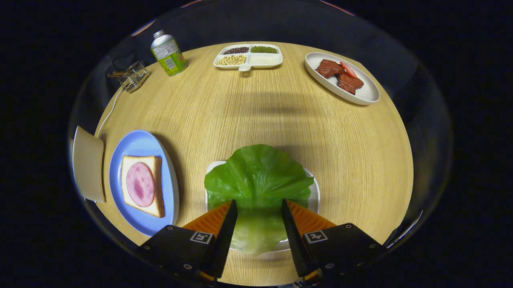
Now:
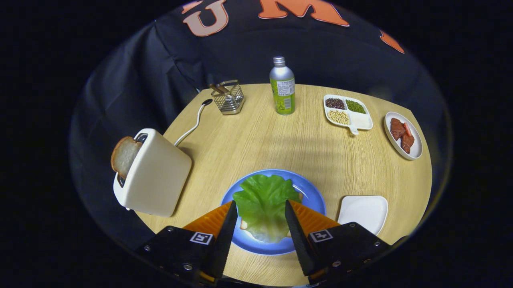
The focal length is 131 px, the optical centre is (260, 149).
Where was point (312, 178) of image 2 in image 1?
[178, 135]
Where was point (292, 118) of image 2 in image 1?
[179, 76]
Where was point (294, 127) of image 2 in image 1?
[177, 83]
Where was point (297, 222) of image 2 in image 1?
on the gripper
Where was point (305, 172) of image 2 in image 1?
[171, 129]
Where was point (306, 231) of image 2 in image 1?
on the gripper
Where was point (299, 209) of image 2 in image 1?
on the gripper
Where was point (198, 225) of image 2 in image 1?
on the gripper
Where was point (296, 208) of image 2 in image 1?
on the gripper
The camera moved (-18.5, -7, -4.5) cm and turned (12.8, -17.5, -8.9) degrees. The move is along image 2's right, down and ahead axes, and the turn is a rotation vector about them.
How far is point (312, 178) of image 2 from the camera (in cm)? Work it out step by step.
Match in image 1: (178, 135)
Lens distortion: too large to triangulate
Depth: about 26.5 cm
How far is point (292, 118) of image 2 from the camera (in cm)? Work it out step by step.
Match in image 1: (179, 76)
Lens distortion: too large to triangulate
Depth: about 37.2 cm
